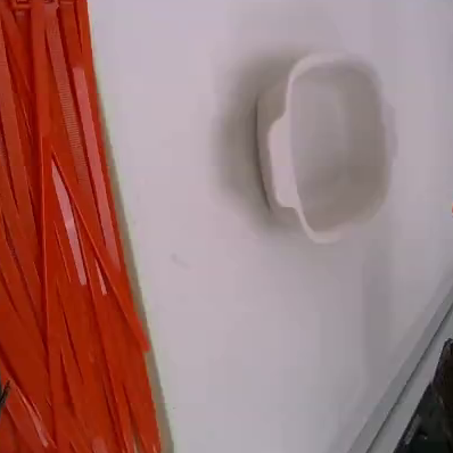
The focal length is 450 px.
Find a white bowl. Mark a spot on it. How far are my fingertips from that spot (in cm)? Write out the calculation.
Where the fingertips would meet: at (218, 368), depth ≈ 9.5 cm
White bowl: at (323, 120), depth ≈ 42.2 cm
Forward = object depth − fingertip depth = 42.2 − 9.5 = 32.7 cm
Right of the fingertips ≈ 10.2 cm
Down from the fingertips ≈ -11.7 cm
Total distance = √(forward² + right² + down²) = √(32.7² + 10.2² + (-11.7)²) = 36.2 cm
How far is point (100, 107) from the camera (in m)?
0.222
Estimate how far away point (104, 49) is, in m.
0.236
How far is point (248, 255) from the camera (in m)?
0.336
